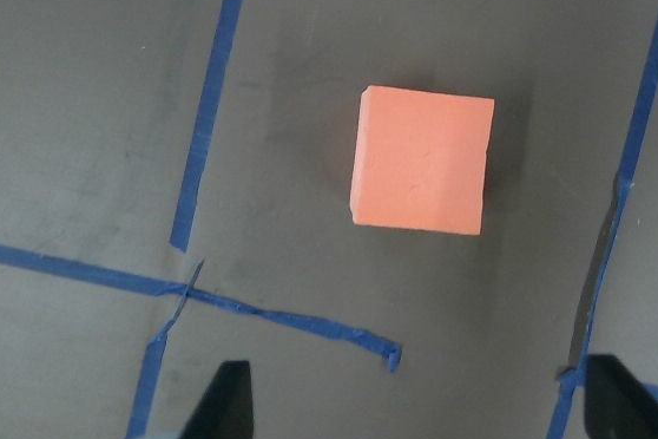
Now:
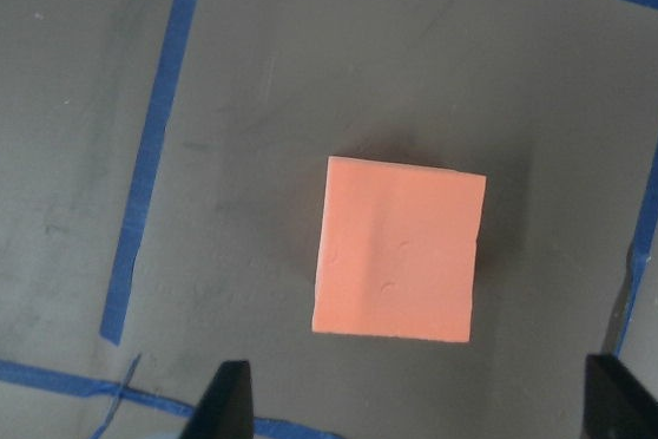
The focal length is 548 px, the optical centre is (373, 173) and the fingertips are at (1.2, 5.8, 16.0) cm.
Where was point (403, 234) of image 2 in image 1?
[427, 146]
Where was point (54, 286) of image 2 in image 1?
[132, 202]
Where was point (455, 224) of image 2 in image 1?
[469, 139]
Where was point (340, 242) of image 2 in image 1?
[376, 152]
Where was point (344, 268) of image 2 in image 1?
[380, 173]
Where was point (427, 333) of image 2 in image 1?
[446, 226]
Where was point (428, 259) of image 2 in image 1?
[447, 166]
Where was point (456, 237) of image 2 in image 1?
[470, 149]
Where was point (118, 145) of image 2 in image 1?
[186, 84]
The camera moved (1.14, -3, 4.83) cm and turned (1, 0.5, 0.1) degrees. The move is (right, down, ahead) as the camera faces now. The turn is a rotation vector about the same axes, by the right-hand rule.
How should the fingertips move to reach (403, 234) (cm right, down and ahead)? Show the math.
In image 1: (427, 146)
Lens distortion: small
With the camera's turn undone = (427, 146) rotated by (-1, -0.5, -0.1) degrees = (422, 156)
Disparity in y = 156 − 234 = -78 px
Pixels from centre = 156 − 173 = -17 px
Depth = (focal length × move down − pixels from centre × move ahead) / disparity = (548 × (-3) − (-17) × 4.83) / (-78) = (-1644 − (-82.11)) / (-78) = -1561.89 / (-78) = 20.0 cm
Right of the camera = (x − centre x) × depth / focal length = (403 − 373) × 20.0 / 548 = 1.1 cm
Down from the camera = (y − centre y) × depth / focal length = (234 − 173) × 20.0 / 548 = 2.2 cm
Offset = (right, down, depth) − fingertips = (1.1, 2.2, 20.0) − (1.2, 5.8, 16.0) = (-0.1, -3.6, 4.0) cm
Would closing now pinch that exact spot? no
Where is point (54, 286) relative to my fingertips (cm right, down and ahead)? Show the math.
In image 1: (132, 202)
Lens distortion: small
With the camera's turn undone = (132, 202) rotated by (-1, -0.5, -0.1) degrees = (126, 212)
Disparity in y = 212 − 286 = -74 px
Pixels from centre = 212 − 173 = 39 px
Depth = (focal length × move down − pixels from centre × move ahead) / disparity = (548 × (-3) − 39 × 4.83) / (-74) = (-1644 − 188.37) / (-74) = -1832.37 / (-74) = 24.8 cm
Right of the camera = (x − centre x) × depth / focal length = (54 − 373) × 24.8 / 548 = -14.4 cm
Down from the camera = (y − centre y) × depth / focal length = (286 − 173) × 24.8 / 548 = 5.1 cm
Offset = (right, down, depth) − fingertips = (-14.4, 5.1, 24.8) − (1.2, 5.8, 16.0) = (-15.6, -0.7, 8.8) cm
Would closing now pinch that exact spot? no
